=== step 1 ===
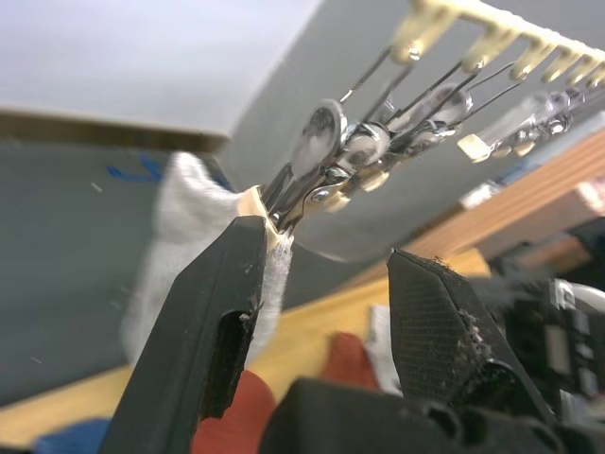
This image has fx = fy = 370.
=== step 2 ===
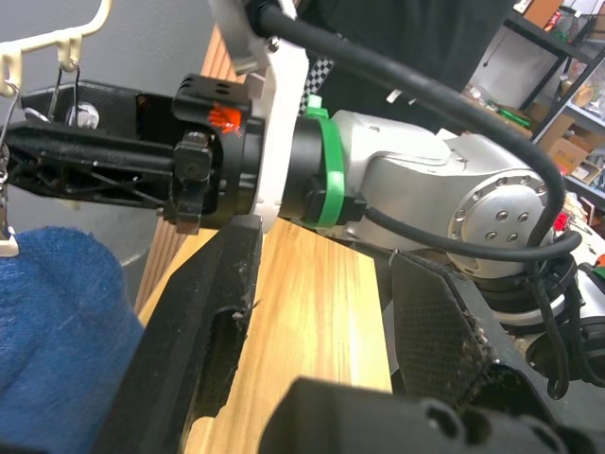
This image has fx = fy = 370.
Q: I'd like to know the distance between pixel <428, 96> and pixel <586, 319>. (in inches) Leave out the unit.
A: 8.1
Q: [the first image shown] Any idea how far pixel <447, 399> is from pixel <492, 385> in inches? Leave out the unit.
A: 0.3
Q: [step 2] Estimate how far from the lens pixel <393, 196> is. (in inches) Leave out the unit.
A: 6.5
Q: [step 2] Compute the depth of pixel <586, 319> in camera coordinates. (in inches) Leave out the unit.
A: 8.8
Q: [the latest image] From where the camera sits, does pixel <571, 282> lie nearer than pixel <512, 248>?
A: Nope.
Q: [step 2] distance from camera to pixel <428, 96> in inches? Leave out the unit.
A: 4.1
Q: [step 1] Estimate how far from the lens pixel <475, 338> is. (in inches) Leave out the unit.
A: 2.6
